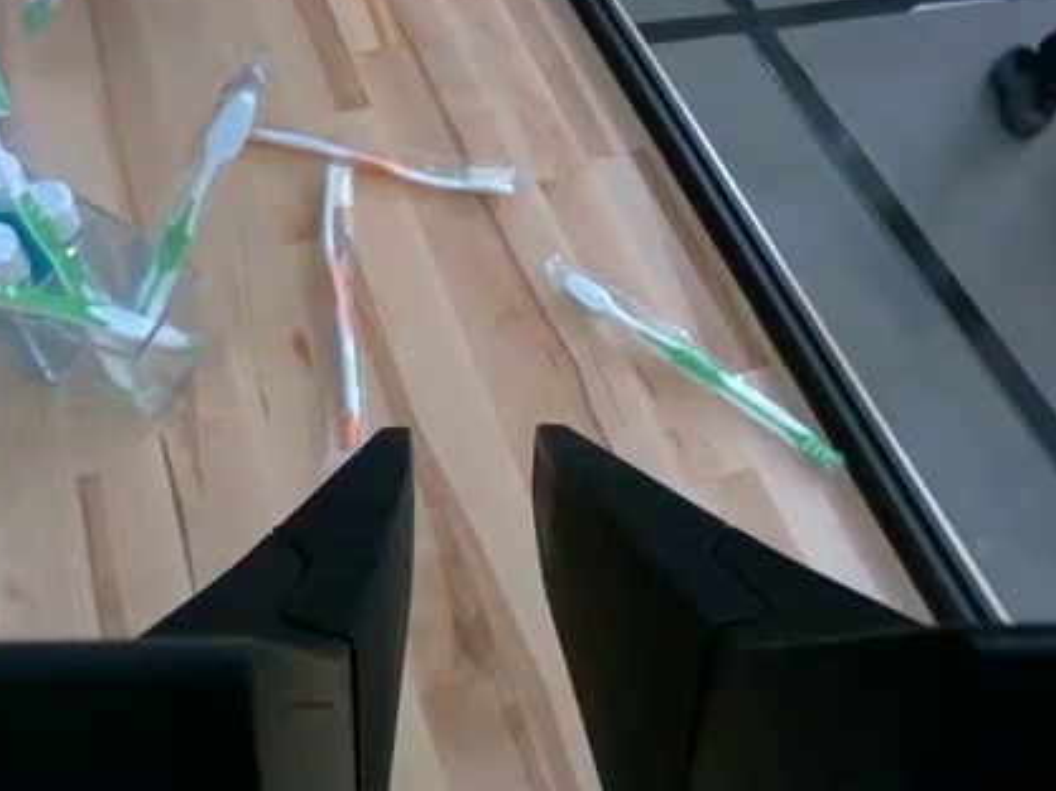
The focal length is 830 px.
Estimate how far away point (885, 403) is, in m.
1.494
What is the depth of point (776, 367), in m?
0.493
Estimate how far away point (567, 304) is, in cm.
49.7
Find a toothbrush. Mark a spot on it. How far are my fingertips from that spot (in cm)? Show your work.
Where the fingertips would meet: at (488, 472), depth ≈ 10.9 cm
Toothbrush: at (584, 289), depth ≈ 49.4 cm
Ahead = object depth − fingertip depth = 49.4 − 10.9 = 38.5 cm
Right of the fingertips ≈ 9.5 cm
Down from the fingertips ≈ -4.4 cm
Straight-line distance = √(ahead² + right² + down²) = √(38.5² + 9.5² + (-4.4)²) = 39.9 cm
